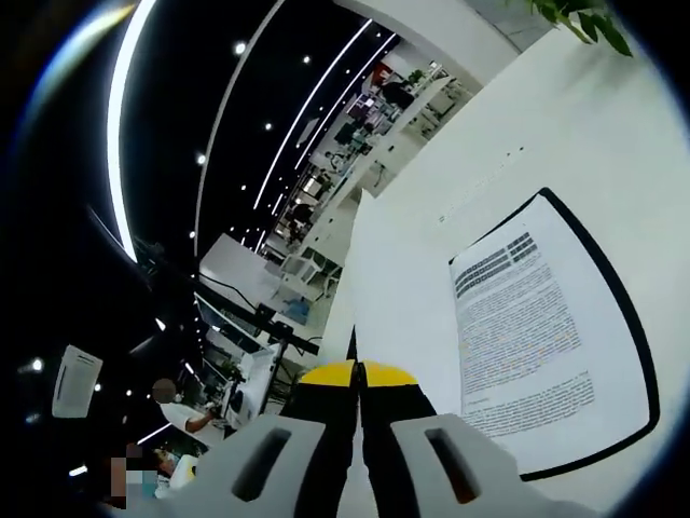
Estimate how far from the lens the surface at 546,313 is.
6.3 in
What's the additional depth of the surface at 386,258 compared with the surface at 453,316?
12.8 in
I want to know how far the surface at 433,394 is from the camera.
9.2 in
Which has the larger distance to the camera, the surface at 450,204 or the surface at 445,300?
the surface at 450,204
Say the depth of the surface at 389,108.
149.8 in
